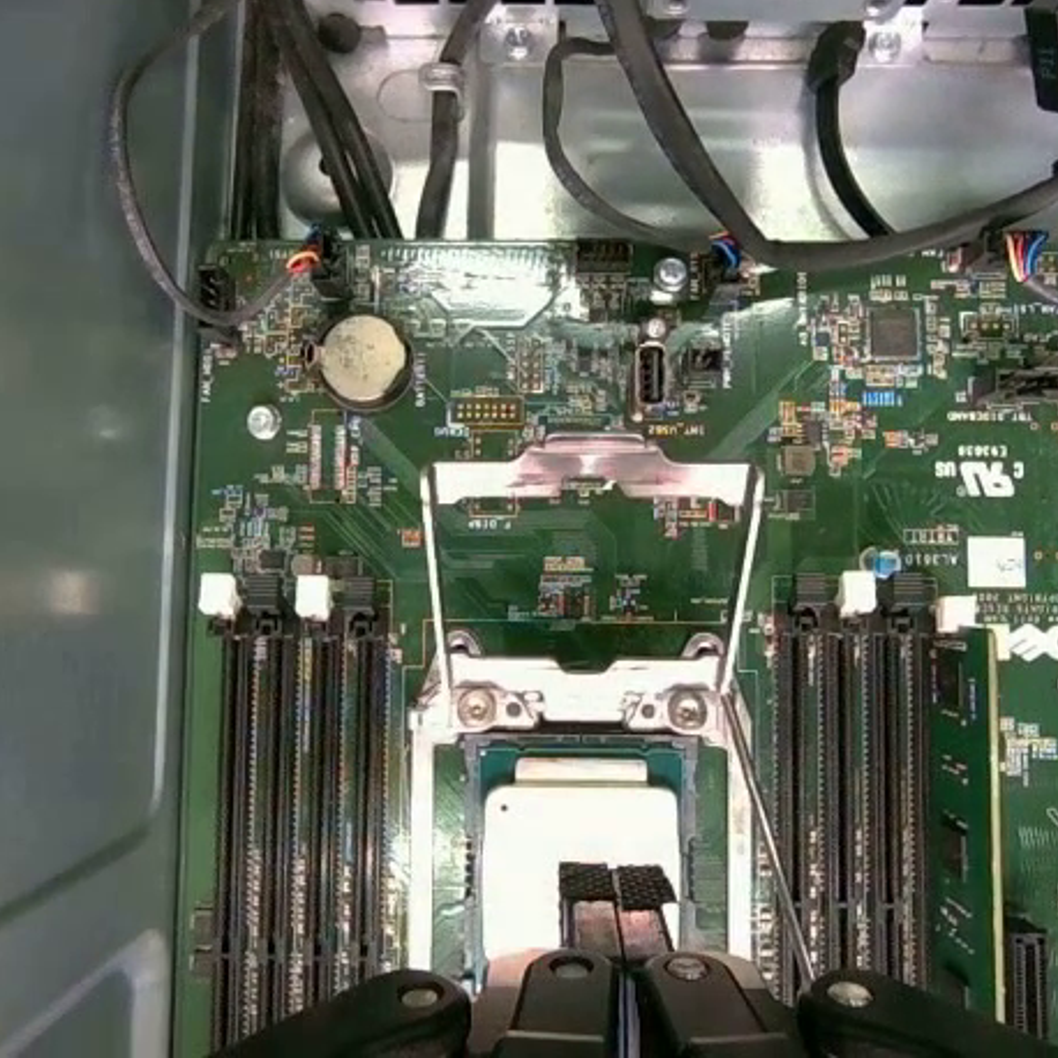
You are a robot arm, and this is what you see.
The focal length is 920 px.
- Jaw opening for the coin battery? Measure in centimeters. Digits only.
= 2.1
- How far does the camera sit from the coin battery? Measure in centimeters. Digits only.
= 20.8
